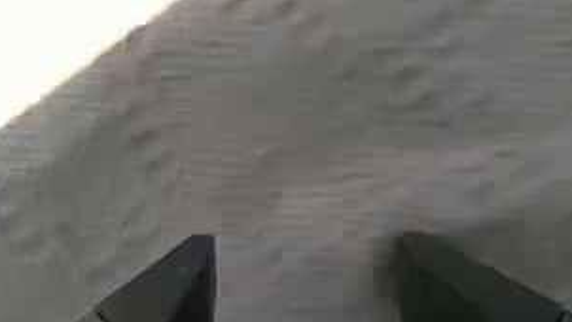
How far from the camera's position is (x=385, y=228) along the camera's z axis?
118 millimetres

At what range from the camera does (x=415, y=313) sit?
0.096 metres

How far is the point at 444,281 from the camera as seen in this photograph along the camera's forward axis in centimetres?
8.6

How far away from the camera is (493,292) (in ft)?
0.266

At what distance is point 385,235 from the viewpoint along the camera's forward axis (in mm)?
118

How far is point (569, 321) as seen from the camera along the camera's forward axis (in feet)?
0.240
